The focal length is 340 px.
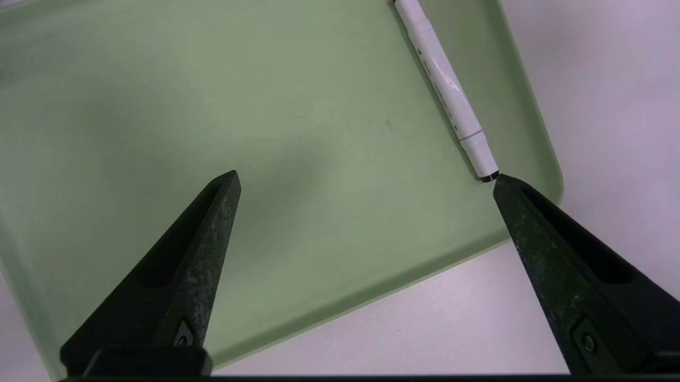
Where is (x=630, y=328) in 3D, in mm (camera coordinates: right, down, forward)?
(55, 26, 65)

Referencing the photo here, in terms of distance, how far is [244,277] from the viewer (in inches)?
9.54

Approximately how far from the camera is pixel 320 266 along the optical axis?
24.8 cm

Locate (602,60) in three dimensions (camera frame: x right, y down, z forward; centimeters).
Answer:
(21.2, -10.7, 27.3)

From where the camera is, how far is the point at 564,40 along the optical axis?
0.884ft

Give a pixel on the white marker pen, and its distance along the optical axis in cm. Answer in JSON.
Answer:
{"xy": [445, 88], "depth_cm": 24.3}

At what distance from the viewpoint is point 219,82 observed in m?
0.239

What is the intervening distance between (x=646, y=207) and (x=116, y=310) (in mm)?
363

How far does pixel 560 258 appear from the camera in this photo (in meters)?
0.085

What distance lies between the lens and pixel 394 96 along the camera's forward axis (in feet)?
0.829

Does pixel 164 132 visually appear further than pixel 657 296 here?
Yes

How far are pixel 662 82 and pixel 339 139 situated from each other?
272 mm

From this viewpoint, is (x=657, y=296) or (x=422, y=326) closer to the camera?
(x=657, y=296)

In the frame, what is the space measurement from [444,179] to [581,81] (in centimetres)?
14.0

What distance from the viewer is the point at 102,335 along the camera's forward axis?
63 mm

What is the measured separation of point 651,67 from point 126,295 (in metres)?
0.384

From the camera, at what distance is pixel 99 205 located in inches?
9.12

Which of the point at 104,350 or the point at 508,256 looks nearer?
the point at 104,350
